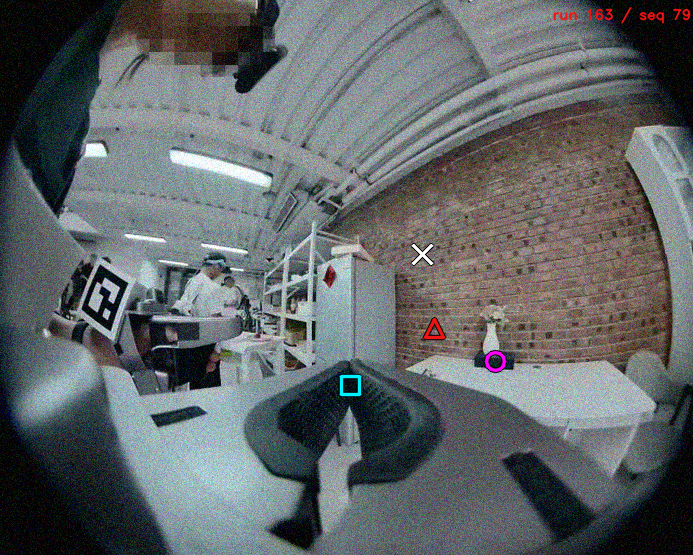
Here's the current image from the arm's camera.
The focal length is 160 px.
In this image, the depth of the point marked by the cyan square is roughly 0.10m.
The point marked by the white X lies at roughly 1.45m from the camera.
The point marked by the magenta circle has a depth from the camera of 0.76m.
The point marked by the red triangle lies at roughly 1.27m from the camera.
